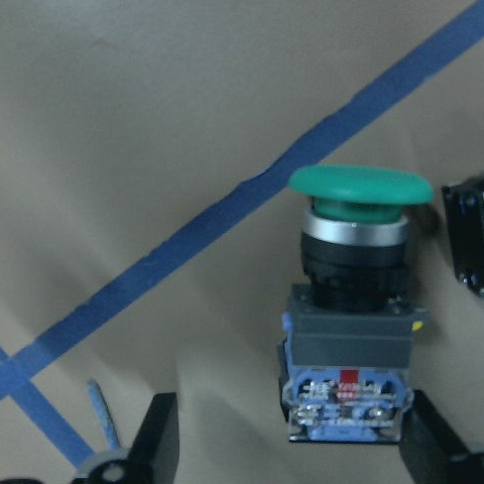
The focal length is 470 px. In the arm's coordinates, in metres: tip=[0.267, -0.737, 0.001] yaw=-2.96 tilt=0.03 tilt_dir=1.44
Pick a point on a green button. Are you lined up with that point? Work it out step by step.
Green button: at (351, 194)
Spot straight below the gripper: (285, 405)
Error right in the picture ≈ 0.015 m
Error up in the picture ≈ 0.075 m
Picture right, in the arm's axes = (cos(yaw), sin(yaw)) = (cos(-2.96), sin(-2.96)) = (-0.984, -0.181)
Picture up, in the arm's axes = (-sin(yaw), cos(yaw)) = (0.181, -0.984)
Move = error right * picture right + error up * picture up = 0.015 * (-0.984, -0.181) + 0.075 * (0.181, -0.984) = (-0.001, -0.077) m
Goal = tip + move = (0.267, -0.737) + (-0.001, -0.077) = (0.266, -0.814) m
Distance to move = sqrt((-0.001)^2 + (-0.077)^2) = 0.077 m
Lined up (within 0.02 m)? 0.077 >= 0.02, so no
